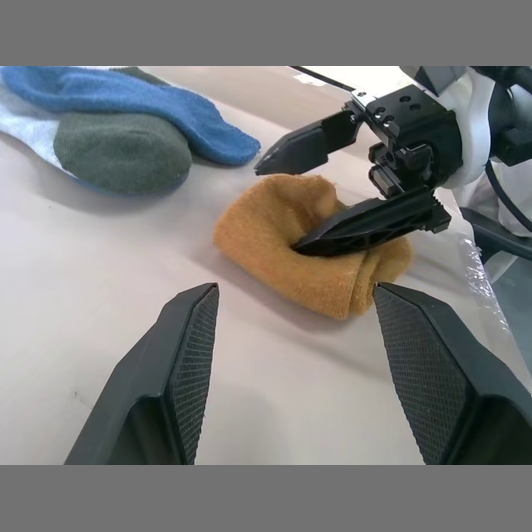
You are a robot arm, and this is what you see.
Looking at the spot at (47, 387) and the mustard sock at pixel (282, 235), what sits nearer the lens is the spot at (47, 387).
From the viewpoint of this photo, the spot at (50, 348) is 5 inches away.
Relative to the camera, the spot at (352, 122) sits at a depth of 8 inches.
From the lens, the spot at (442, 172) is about 7 inches away.
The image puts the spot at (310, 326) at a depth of 6 inches.
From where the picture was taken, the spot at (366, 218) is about 6 inches away.
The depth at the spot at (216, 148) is 9 inches.
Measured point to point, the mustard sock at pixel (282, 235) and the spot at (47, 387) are 5 inches apart.
